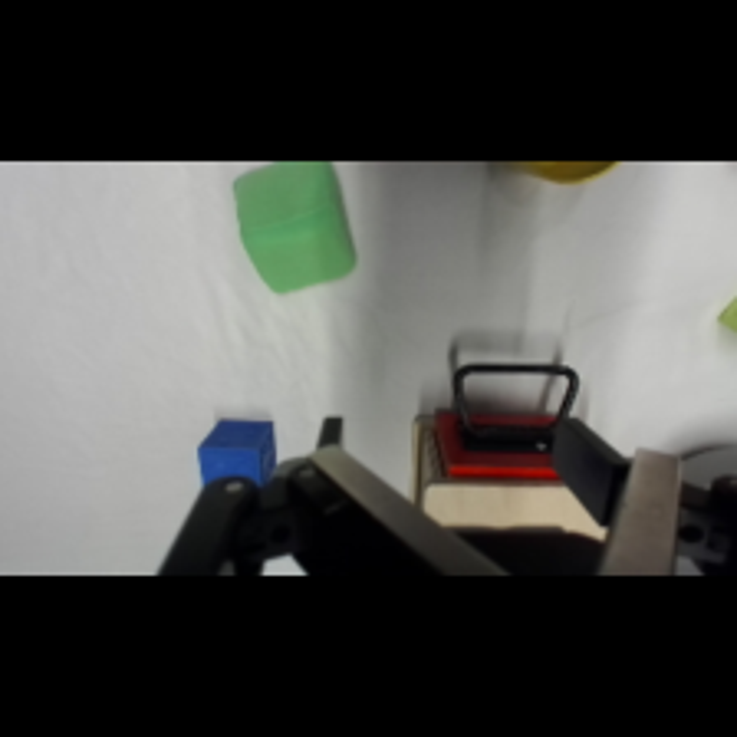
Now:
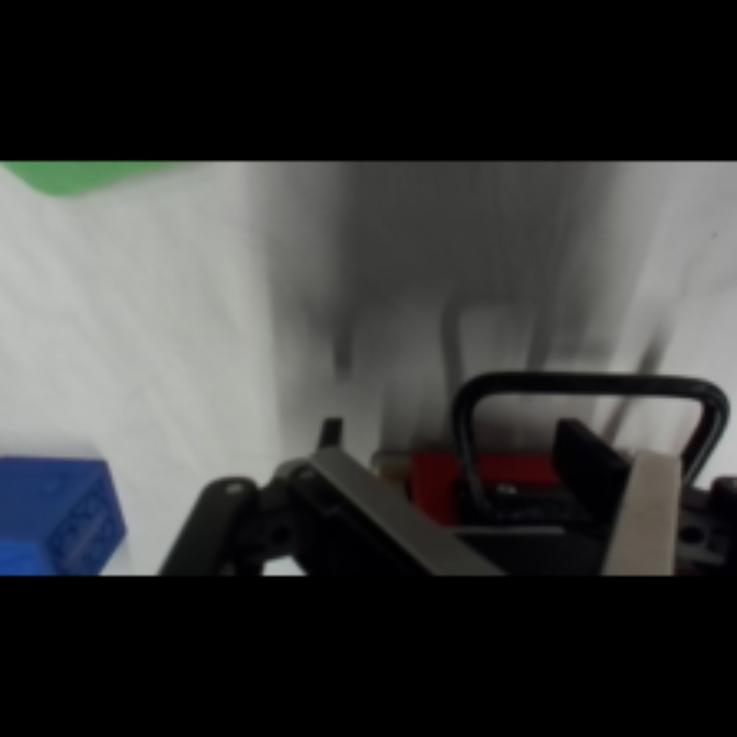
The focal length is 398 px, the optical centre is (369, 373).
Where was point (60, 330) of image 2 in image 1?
[264, 352]
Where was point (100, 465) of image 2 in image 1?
[270, 424]
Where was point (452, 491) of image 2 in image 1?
[457, 426]
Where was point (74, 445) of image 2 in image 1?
[258, 413]
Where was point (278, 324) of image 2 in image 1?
[367, 345]
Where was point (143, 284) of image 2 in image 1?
[306, 329]
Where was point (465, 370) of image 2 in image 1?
[459, 361]
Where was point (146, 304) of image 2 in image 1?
[306, 338]
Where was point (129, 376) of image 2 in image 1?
[293, 374]
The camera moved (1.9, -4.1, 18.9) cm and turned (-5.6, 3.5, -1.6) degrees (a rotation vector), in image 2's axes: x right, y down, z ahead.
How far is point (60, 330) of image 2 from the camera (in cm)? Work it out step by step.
In image 1: (264, 352)
Lens distortion: small
Corrected for the turn = (264, 352) rotated by (5.6, -3.5, 1.6) degrees = (237, 309)
Parallax in x = 237 − 60 = 177 px
Pixels from centre = 237 − 369 = -132 px
Depth = (focal length × move right − pixels from centre × move ahead) / parallax = (398 × 1.9 − (-132) × 18.9) / 177 = (756.2 − (-2494.8)) / 177 = 3251 / 177 = 18.4 cm
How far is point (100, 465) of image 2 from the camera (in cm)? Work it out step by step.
In image 1: (270, 424)
Lens distortion: small
Corrected for the turn = (270, 424) rotated by (5.6, -3.5, 1.6) degrees = (244, 382)
Parallax in x = 244 − 100 = 144 px
Pixels from centre = 244 − 369 = -125 px
Depth = (focal length × move right − pixels from centre × move ahead) / parallax = (398 × 1.9 − (-125) × 18.9) / 144 = (756.2 − (-2362.5)) / 144 = 3118.7 / 144 = 21.7 cm
